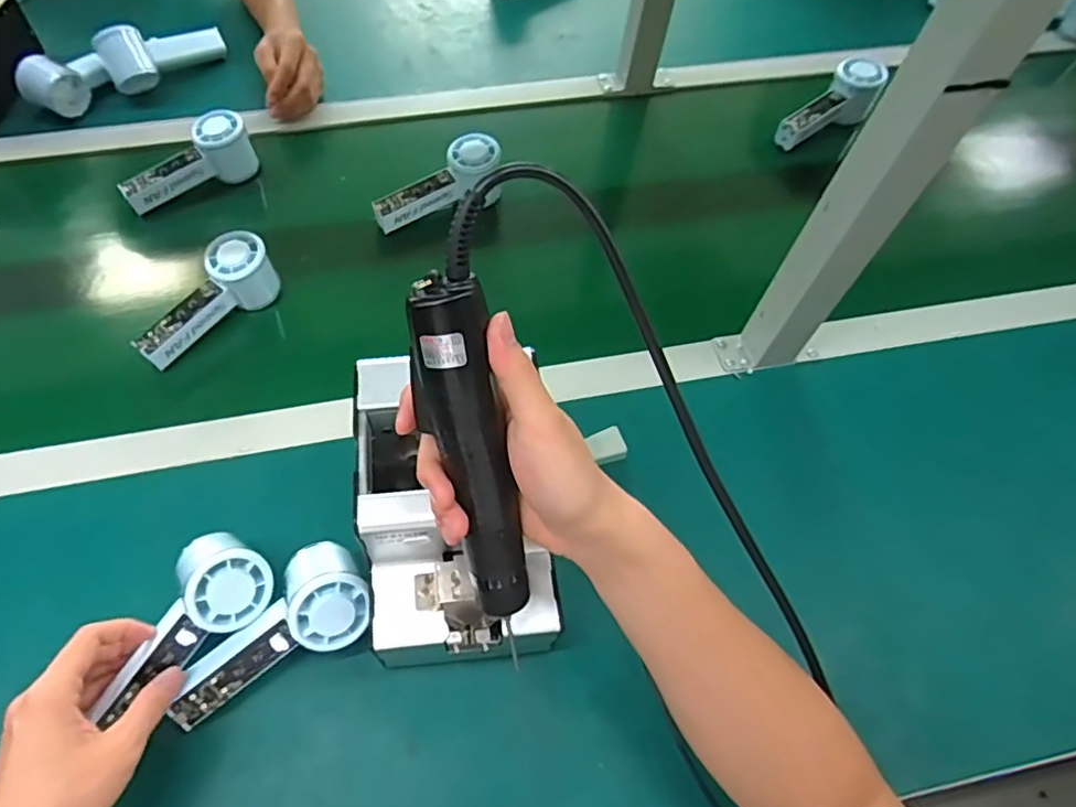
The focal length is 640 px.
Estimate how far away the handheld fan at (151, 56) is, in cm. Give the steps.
Opposite edges: (107, 73), (216, 28)
Actual size ≈ 14.9 cm
Size in the image = √((216 - 107)² + (73 - 28)²) = 118 px
Distance from the camera = focal length × actual size / size in the image = 640 × 14.9 / 118 = 80.8 cm
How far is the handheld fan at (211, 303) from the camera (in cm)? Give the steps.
Opposite edges: (133, 346), (272, 261)
Actual size ≈ 15.8 cm
Size in the image = √((272 - 133)² + (346 - 261)²) = 163 px
Distance from the camera = focal length × actual size / size in the image = 640 × 15.8 / 163 = 62.0 cm
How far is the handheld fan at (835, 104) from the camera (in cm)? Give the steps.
Opposite edges: (787, 152), (880, 61)
Actual size ≈ 16.2 cm
Size in the image = √((880 - 787)² + (152 - 61)²) = 130 px
Distance from the camera = focal length × actual size / size in the image = 640 × 16.2 / 130 = 79.8 cm
